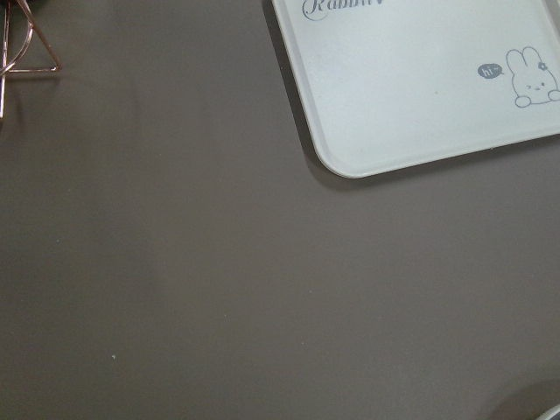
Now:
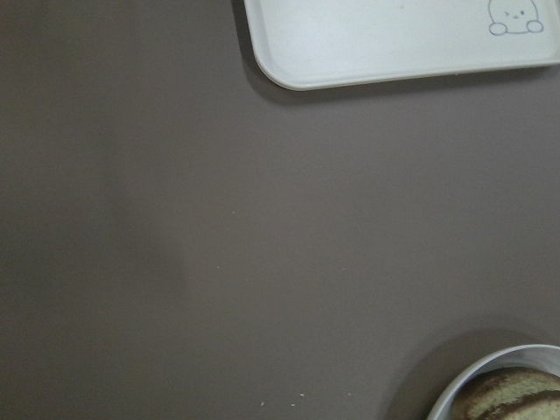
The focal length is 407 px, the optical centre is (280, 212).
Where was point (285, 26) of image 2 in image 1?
[338, 122]
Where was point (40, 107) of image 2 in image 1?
[140, 215]
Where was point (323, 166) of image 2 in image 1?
[383, 243]
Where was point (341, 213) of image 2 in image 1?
[403, 284]
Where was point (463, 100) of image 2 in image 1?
[499, 169]
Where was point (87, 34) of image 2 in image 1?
[173, 147]
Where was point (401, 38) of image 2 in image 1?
[439, 121]
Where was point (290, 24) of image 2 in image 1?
[343, 119]
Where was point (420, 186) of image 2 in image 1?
[470, 253]
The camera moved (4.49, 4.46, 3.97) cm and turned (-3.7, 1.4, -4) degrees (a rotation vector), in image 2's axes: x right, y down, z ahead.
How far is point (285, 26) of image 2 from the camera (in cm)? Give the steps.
Match in image 1: (338, 122)
Lens distortion: small
Without the rotation = (338, 122) rotated by (3.7, -1.4, 4) degrees = (336, 98)
Parallax in y = 98 - 26 = 72 px
Pixels from centre = 98 - 212 = -114 px
Depth = (focal length * move down - pixels from centre * move ahead) / parallax = (407 * 4.46 - (-114) * 3.97) / 72 = (1815.22 - (-452.58)) / 72 = 2267.8 / 72 = 31.5 cm
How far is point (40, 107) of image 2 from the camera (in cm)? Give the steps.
Match in image 1: (140, 215)
Lens distortion: small
Without the rotation = (140, 215) rotated by (3.7, -1.4, 4) degrees = (129, 178)
Parallax in x = 129 - 40 = 89 px
Pixels from centre = 129 - 280 = -151 px
Depth = (focal length * move right - pixels from centre * move ahead) / parallax = (407 * 4.49 - (-151) * 3.97) / 89 = (1827.43 - (-599.47)) / 89 = 2426.9 / 89 = 27.3 cm
